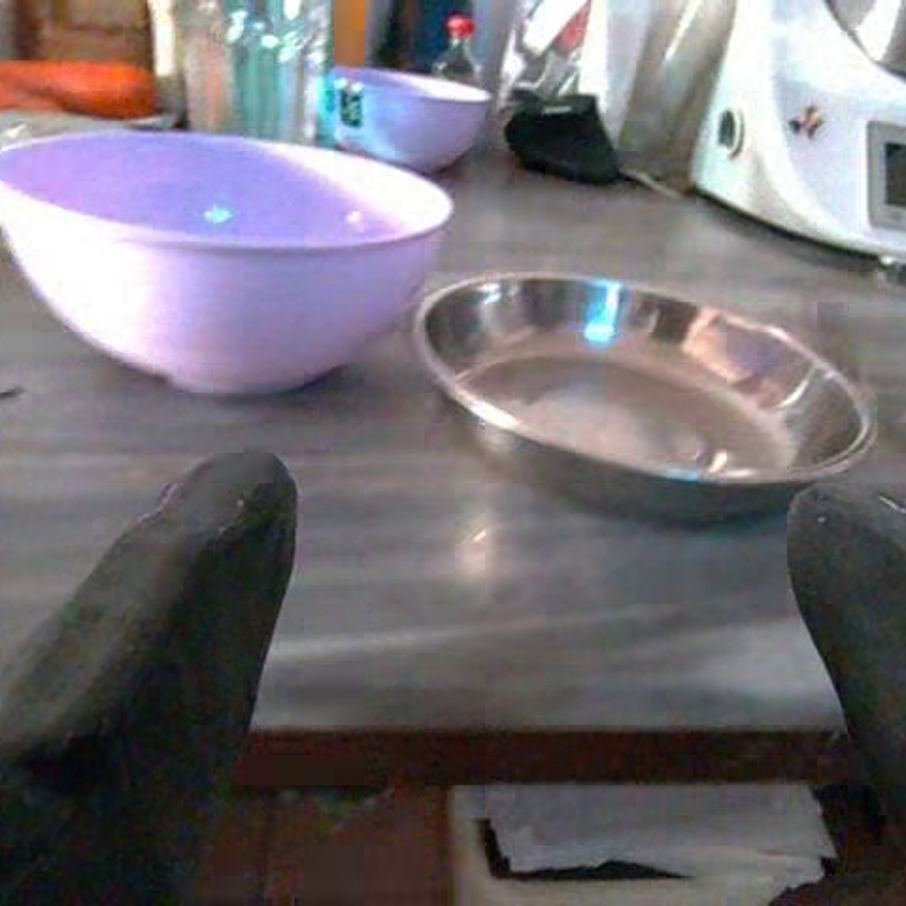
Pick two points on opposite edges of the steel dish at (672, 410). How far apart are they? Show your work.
True span ≈ 14.0 cm
Edges: (411, 331), (850, 465)
Apparent span = √((850 - 411)² + (465 - 331)²) = 459 px
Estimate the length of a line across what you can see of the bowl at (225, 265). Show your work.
True span ≈ 11.2 cm
Edges: (3, 236), (415, 290)
Apparent span = √((415 - 3)² + (290 - 236)²) = 416 px
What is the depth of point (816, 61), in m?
0.552
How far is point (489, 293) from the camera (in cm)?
28.5
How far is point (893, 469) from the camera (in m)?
0.281
